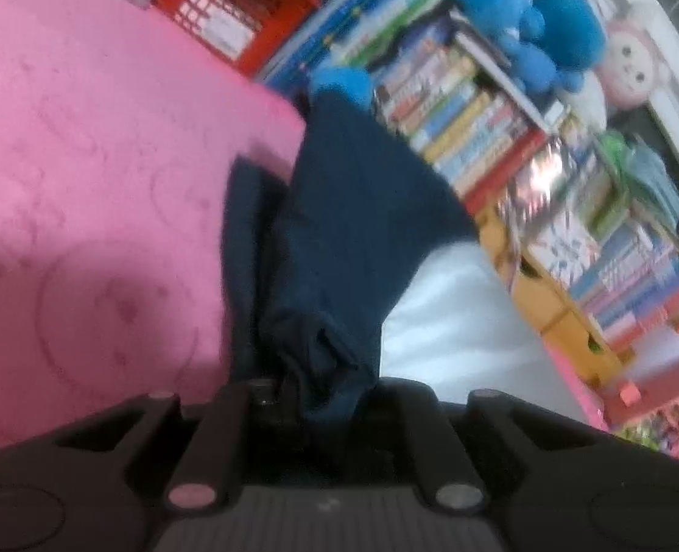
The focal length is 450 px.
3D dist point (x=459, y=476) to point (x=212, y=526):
1.5in
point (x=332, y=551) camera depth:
2.0in
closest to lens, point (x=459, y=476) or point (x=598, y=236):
point (x=459, y=476)
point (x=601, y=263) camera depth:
27.4in
